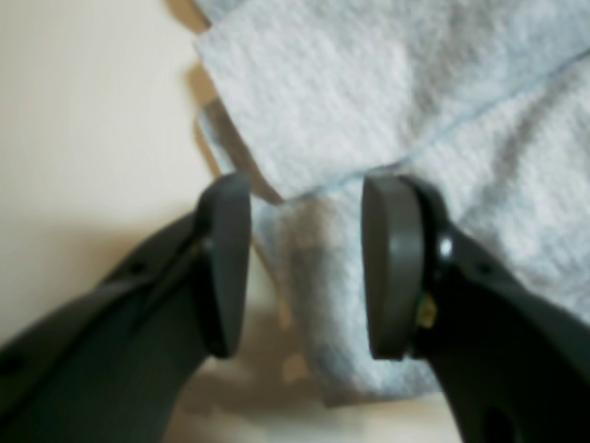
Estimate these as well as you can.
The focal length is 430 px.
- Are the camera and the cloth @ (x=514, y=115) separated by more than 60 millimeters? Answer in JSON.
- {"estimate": true}
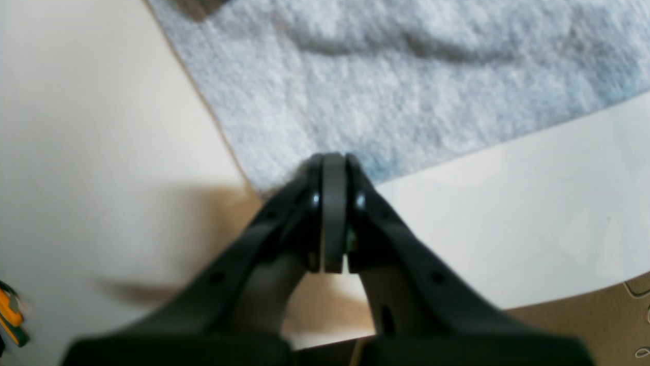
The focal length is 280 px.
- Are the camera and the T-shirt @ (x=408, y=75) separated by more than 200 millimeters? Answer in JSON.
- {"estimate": false}
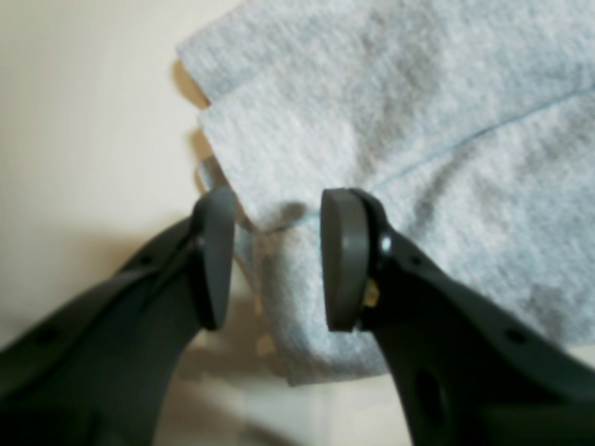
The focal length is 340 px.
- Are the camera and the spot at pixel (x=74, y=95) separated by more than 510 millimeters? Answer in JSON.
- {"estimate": false}
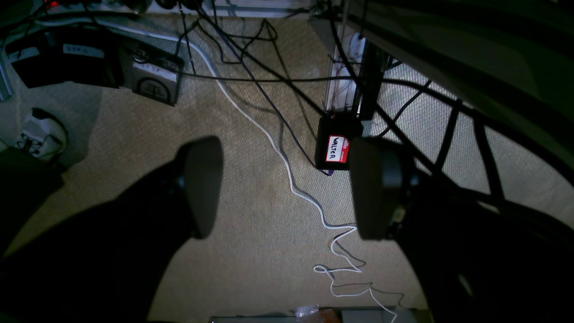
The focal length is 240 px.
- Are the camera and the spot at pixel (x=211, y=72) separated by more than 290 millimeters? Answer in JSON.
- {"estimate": true}
